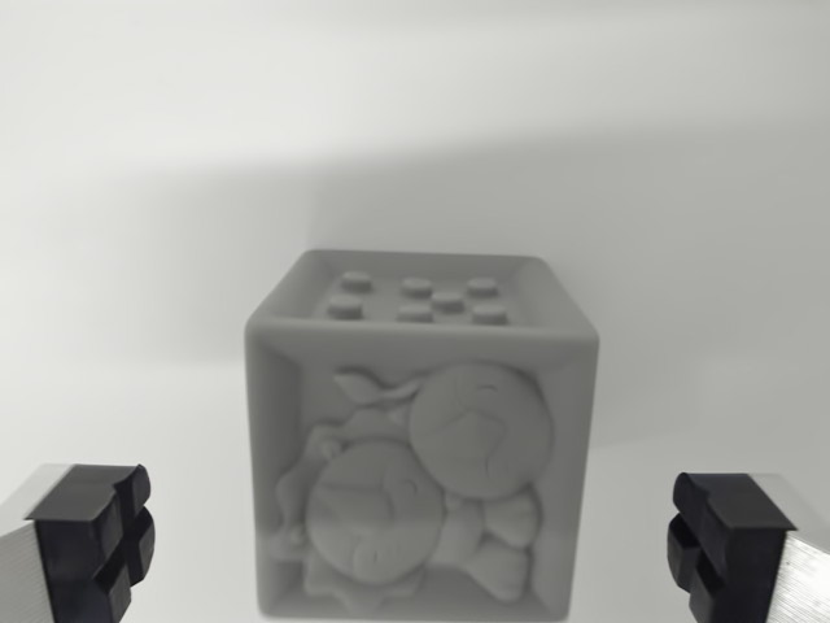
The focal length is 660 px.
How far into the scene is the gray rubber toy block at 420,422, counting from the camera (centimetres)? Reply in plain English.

Its depth is about 10.6 cm.

